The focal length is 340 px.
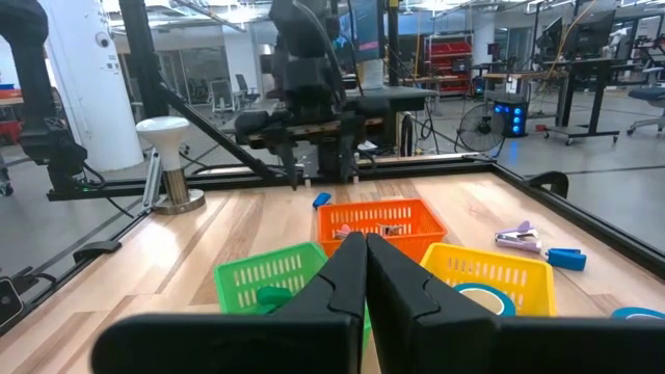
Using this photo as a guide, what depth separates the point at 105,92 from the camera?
317.8 centimetres

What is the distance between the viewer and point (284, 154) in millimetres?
410

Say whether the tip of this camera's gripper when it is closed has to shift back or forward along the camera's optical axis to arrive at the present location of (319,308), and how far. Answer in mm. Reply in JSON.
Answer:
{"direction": "back", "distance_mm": 49}

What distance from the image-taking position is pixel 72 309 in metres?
0.39

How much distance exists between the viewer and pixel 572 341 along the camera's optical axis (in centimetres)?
3.5

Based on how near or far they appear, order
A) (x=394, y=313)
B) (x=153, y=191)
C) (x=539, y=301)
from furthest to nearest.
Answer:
(x=153, y=191)
(x=539, y=301)
(x=394, y=313)

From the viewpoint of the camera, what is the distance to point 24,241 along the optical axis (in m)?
2.22

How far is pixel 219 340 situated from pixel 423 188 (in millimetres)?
685

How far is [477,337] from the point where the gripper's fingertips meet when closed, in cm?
7.1

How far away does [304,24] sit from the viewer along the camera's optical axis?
1.238 feet

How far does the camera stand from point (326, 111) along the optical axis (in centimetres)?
40.5

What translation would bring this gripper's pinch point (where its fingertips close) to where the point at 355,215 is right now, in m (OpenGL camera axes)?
(0.022, -0.020, -0.379)

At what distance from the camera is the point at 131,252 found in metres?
0.51

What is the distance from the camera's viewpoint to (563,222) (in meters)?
0.51

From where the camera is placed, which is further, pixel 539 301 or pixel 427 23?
pixel 427 23

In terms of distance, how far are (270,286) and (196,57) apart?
419.1cm

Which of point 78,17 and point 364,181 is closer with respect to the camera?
point 364,181

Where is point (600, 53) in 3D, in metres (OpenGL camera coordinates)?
(2.603, 1.322, -3.253)

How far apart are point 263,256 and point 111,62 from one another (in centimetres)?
365.5

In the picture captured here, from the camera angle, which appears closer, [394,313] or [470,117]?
[394,313]

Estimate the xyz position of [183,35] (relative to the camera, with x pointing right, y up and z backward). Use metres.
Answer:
(-1.717, 1.755, -3.831)

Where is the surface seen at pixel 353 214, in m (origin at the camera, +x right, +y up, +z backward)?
(0.030, -0.037, -0.488)

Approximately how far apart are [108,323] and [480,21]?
466.5 cm

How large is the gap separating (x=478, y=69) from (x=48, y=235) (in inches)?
171.16

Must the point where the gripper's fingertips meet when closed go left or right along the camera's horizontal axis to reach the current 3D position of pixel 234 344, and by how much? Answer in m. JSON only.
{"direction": "left", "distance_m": 0.021}

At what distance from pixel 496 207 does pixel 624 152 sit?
139.34 inches

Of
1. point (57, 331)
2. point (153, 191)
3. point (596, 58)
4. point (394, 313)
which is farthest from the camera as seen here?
point (596, 58)
